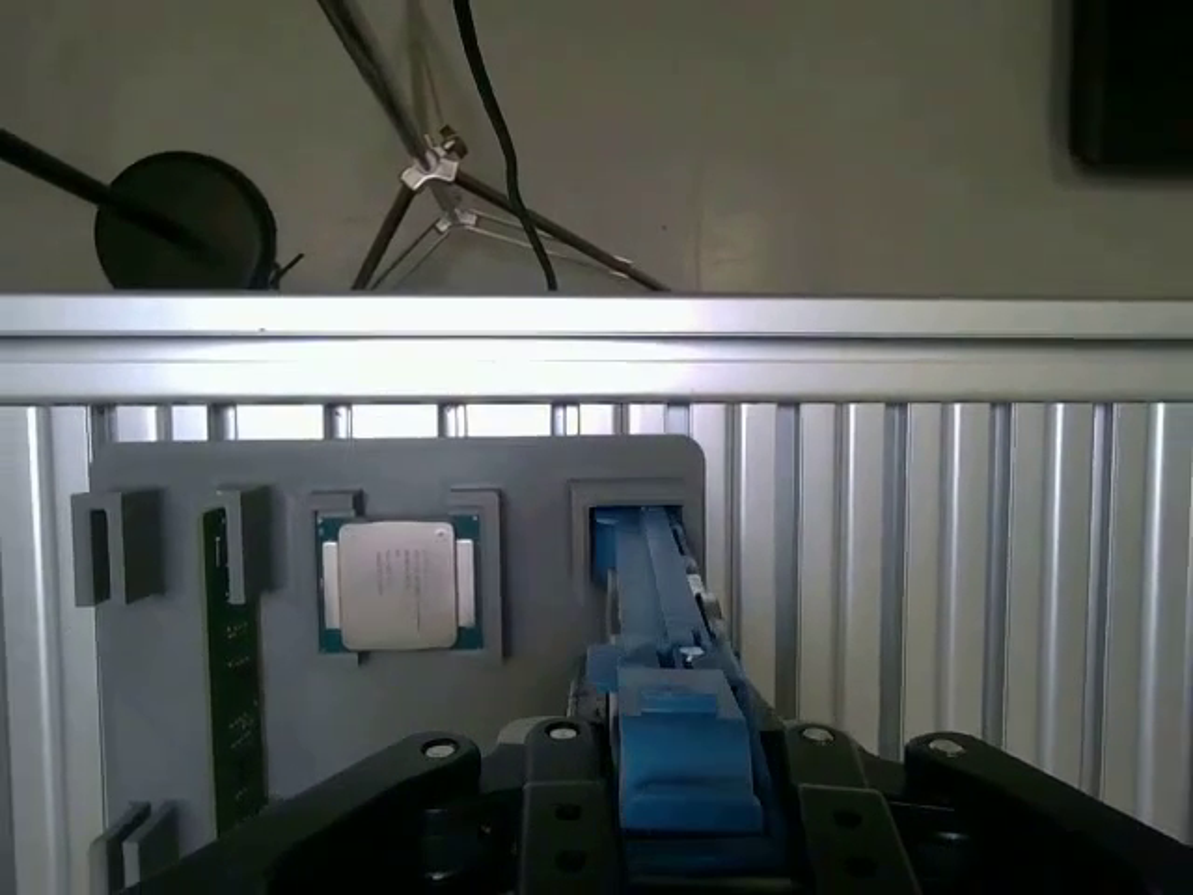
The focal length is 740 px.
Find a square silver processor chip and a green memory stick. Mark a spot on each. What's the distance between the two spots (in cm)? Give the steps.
Square silver processor chip: pixel (396, 584), depth ≈ 23.9 cm
Green memory stick: pixel (233, 674), depth ≈ 23.5 cm
Offset in the image plane ≈ 5.9 cm
Depth offset = 23.9 - 23.5 = 0.4 cm
Distance = √(offset in the image plane² + depth offset²) = √(5.9² + 0.4²) = 5.9 cm
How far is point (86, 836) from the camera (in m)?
0.252
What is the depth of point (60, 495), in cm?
25.0
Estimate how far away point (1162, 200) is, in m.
1.102
